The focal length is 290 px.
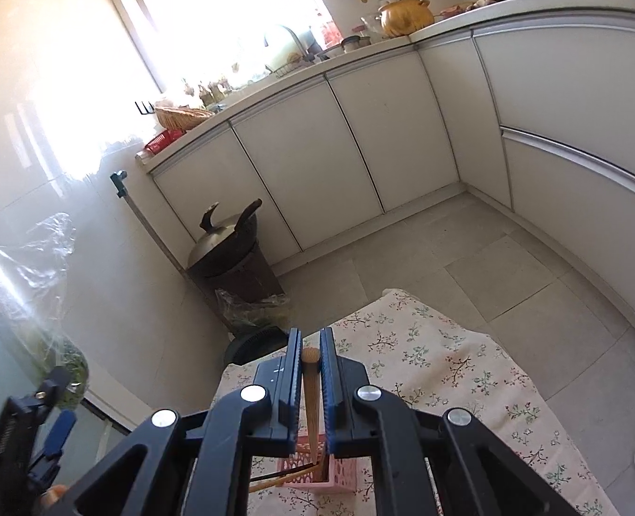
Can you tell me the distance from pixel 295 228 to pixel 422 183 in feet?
1.92

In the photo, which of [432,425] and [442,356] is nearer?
[432,425]

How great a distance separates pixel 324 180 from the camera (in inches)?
44.09

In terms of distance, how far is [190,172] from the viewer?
3.366ft

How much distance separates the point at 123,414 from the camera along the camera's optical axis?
14.93 inches

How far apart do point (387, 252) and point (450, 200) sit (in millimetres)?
427

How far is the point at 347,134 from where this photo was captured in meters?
1.03

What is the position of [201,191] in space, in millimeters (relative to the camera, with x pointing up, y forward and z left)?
(268, 1073, 462)

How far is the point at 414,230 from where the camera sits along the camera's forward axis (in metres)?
1.18

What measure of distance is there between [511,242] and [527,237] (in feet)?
0.24

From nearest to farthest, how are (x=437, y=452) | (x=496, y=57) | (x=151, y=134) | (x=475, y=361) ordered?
(x=437, y=452) < (x=475, y=361) < (x=496, y=57) < (x=151, y=134)

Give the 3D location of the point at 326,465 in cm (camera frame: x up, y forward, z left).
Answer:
(-26.0, 29.5, -1.3)

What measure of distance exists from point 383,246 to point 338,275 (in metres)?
0.23

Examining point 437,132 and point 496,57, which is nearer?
point 496,57

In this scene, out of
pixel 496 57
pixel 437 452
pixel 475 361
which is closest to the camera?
pixel 437 452

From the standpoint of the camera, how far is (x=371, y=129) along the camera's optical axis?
1.03m

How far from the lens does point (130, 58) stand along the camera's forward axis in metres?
1.09

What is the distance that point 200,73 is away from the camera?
131.1cm

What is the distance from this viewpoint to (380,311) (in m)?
0.55

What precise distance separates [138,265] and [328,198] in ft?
2.50

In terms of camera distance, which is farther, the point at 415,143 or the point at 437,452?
the point at 415,143

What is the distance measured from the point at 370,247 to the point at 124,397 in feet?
3.44

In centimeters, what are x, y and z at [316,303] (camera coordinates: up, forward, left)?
(-17.4, 108.6, 0.5)
